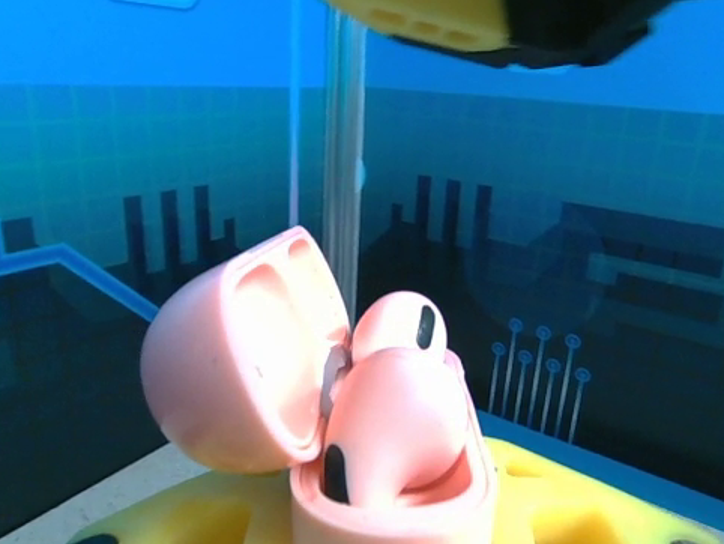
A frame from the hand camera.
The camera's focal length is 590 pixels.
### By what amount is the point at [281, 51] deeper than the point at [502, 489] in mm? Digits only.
630

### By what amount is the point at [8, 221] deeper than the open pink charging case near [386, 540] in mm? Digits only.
446

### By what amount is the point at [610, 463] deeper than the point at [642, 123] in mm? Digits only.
101

